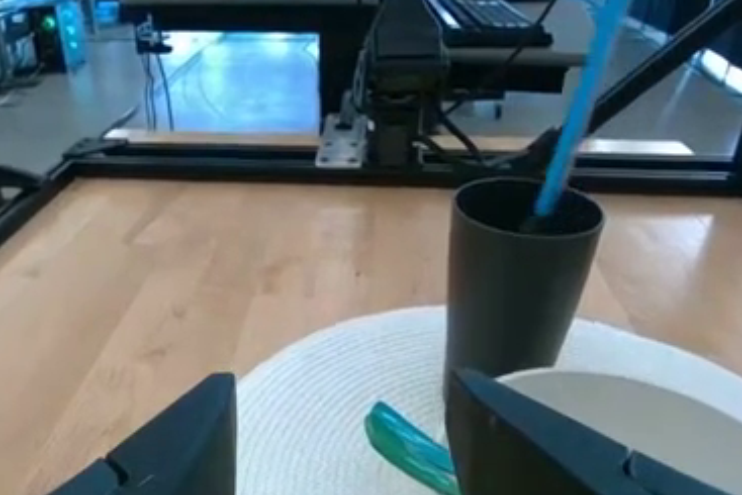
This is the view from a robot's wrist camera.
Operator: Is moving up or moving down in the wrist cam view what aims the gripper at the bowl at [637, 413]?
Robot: down
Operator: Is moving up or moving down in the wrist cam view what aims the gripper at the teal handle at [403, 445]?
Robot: down
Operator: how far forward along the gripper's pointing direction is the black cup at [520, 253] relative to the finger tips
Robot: 20.6 cm
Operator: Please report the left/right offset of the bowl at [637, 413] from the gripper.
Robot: right by 16.3 cm
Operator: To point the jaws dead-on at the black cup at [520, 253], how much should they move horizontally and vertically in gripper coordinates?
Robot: right by 10.7 cm, down by 4.1 cm
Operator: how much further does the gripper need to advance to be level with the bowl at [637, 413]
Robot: 17.6 cm
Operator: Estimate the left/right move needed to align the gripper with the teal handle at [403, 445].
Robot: right by 3.8 cm
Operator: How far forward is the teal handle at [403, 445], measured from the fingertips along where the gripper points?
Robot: 11.8 cm
